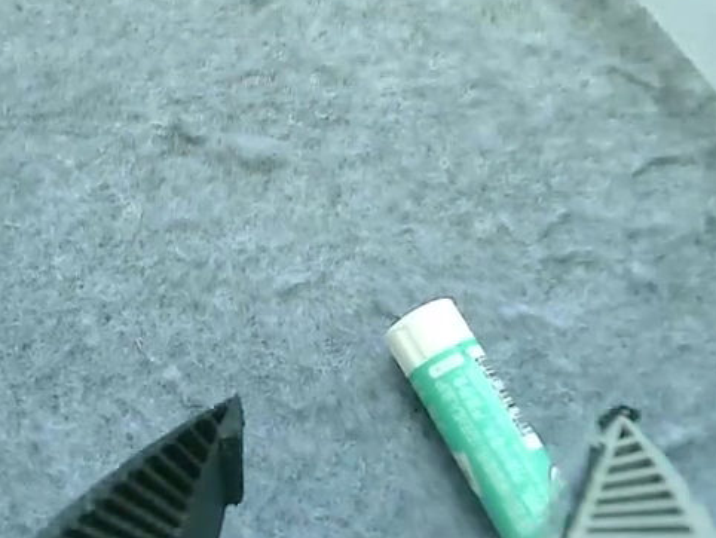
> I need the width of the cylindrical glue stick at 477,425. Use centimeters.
Probably around 1.8 cm.
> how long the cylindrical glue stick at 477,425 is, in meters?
Maybe 0.059 m.
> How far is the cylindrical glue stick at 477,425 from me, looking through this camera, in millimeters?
Close to 159 mm.
